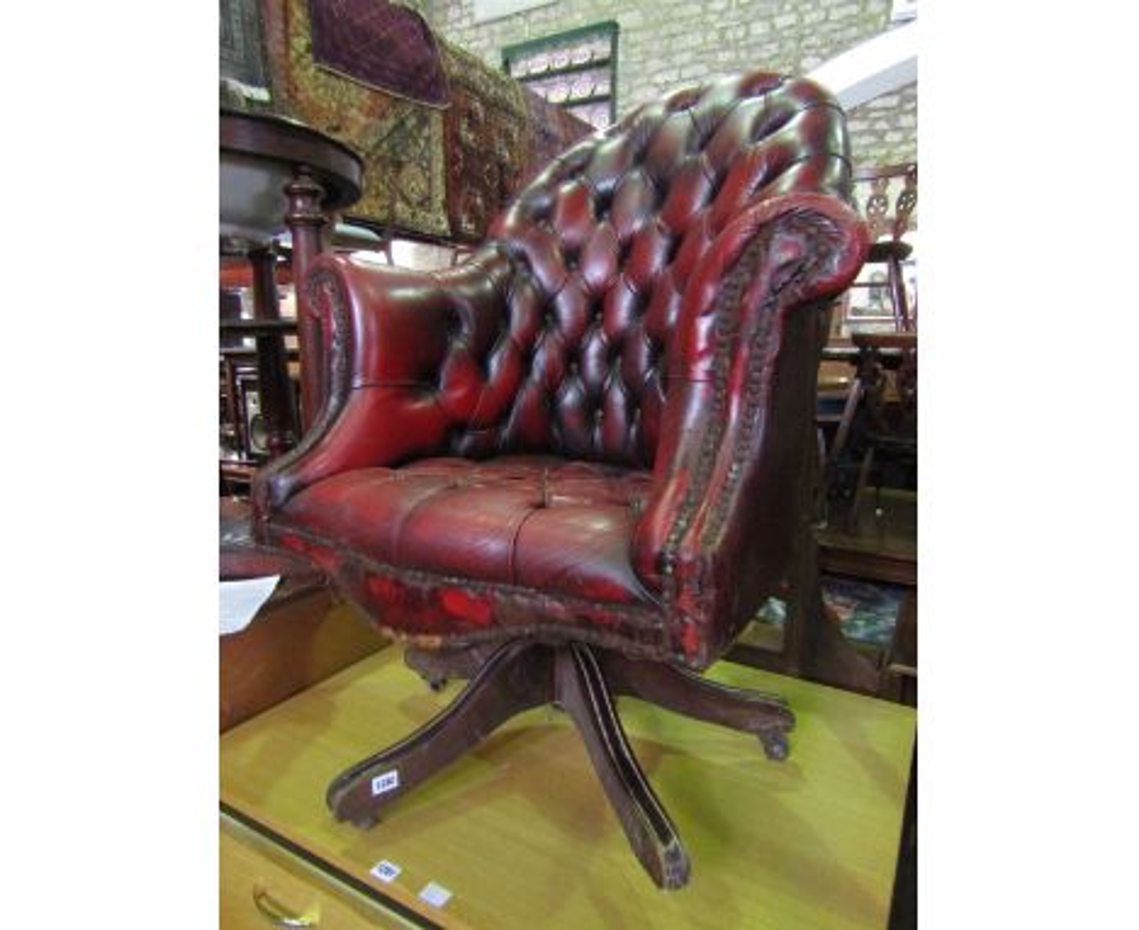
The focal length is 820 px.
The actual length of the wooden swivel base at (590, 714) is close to 654 mm.
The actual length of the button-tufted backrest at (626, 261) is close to 830 mm.
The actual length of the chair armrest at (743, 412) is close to 498 mm.
